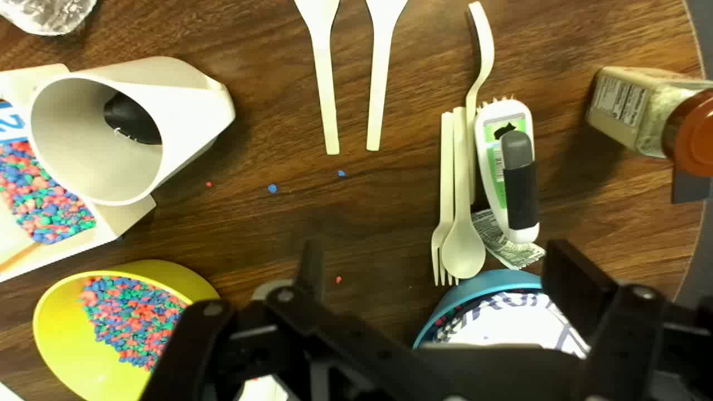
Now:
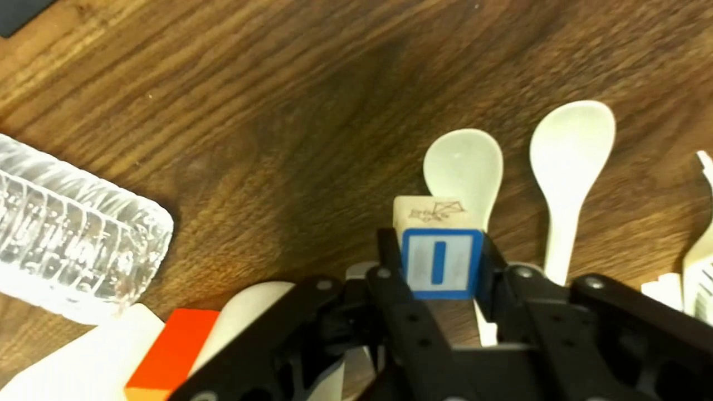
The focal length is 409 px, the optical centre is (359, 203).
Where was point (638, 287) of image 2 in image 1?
[439, 115]
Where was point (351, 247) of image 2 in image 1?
[234, 40]
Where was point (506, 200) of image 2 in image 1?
[346, 18]
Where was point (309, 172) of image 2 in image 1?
out of view
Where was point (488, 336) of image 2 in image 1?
[330, 144]
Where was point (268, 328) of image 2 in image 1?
on the gripper
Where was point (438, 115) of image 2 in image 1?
out of view
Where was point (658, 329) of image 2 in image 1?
on the gripper
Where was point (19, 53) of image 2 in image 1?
out of view
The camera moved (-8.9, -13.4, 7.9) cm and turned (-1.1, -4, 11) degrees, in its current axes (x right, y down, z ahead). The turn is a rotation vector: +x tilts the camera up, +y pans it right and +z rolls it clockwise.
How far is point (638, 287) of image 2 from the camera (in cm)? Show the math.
Same point in image 1: (439, 115)
Lens distortion: small
Without the rotation = (439, 115) rotated by (1.1, 4, -11) degrees = (450, 89)
Parallax in y = 89 - 287 = -198 px
Pixels from centre = 89 - 203 = -114 px
Depth = (focal length * move down - pixels from centre * move ahead) / parallax = (409 * (-13.4) - (-114) * 7.9) / (-198) = (-5480.6 - (-900.6)) / (-198) = -4580 / (-198) = 23.1 cm
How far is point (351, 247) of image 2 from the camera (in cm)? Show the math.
Same point in image 1: (234, 40)
Lens distortion: small
Without the rotation = (234, 40) rotated by (1.1, 4, -11) degrees = (235, 58)
Parallax in y = 58 - 247 = -189 px
Pixels from centre = 58 - 203 = -145 px
Depth = (focal length * move down - pixels from centre * move ahead) / parallax = (409 * (-13.4) - (-145) * 7.9) / (-189) = (-5480.6 - (-1145.5)) / (-189) = -4335.1 / (-189) = 22.9 cm
